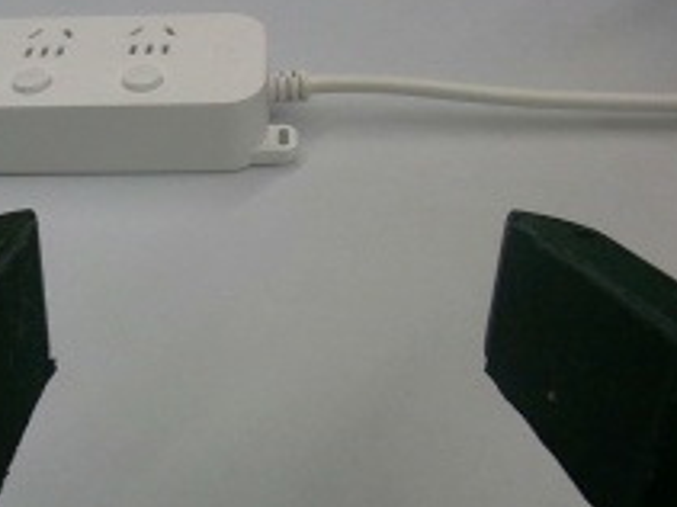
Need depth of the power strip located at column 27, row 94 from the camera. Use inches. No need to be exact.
10 inches.

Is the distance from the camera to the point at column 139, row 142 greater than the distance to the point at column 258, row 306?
Yes.

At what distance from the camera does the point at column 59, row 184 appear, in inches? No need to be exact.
10 inches.

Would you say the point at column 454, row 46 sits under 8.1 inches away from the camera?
No.

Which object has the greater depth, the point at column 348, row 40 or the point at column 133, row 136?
The point at column 348, row 40.

